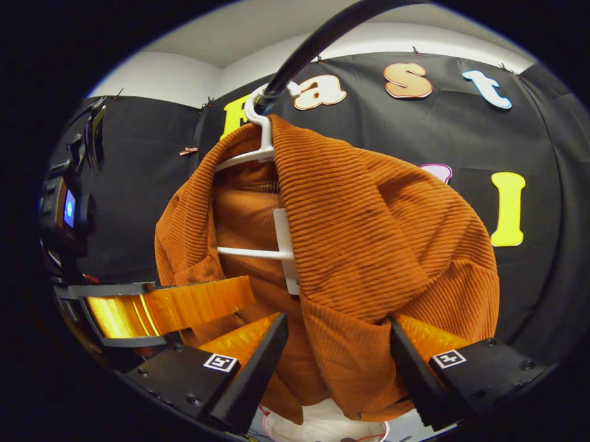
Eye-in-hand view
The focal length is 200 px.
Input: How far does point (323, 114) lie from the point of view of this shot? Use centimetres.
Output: It's about 65.1 cm away.
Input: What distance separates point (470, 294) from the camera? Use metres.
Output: Maybe 0.085 m.
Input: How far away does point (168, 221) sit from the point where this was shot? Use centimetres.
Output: Maybe 20.7 cm.
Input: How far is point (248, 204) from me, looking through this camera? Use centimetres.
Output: The depth is 18.4 cm.
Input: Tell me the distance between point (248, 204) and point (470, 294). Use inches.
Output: Somewhere around 8.1 in.
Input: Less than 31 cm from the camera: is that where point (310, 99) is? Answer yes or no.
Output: no
